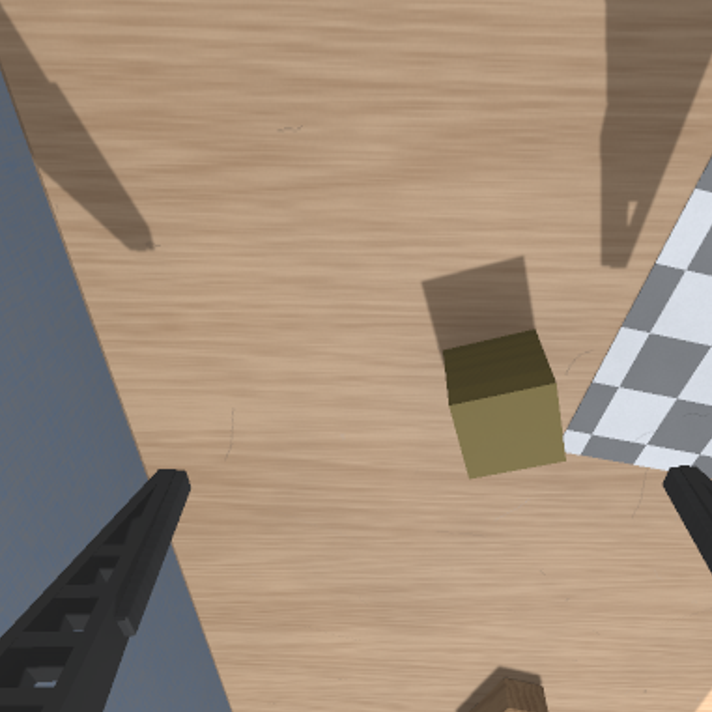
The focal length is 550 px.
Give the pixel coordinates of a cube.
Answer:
[503,404]

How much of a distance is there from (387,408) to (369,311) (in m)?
0.033

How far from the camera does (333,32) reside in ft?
0.383

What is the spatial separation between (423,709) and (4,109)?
0.357 meters

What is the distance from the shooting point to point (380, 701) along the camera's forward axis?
26.5 centimetres

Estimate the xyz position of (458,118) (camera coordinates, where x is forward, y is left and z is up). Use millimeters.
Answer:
(123, -23, 51)

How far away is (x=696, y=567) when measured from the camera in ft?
0.642

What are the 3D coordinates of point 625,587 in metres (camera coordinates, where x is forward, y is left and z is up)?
(0.205, -0.108, -0.093)

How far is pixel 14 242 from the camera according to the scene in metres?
0.285

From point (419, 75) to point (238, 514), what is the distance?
148 mm

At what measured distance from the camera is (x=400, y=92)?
0.397 feet

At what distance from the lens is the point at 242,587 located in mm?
219

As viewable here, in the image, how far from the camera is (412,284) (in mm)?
144

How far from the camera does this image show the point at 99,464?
0.356 metres
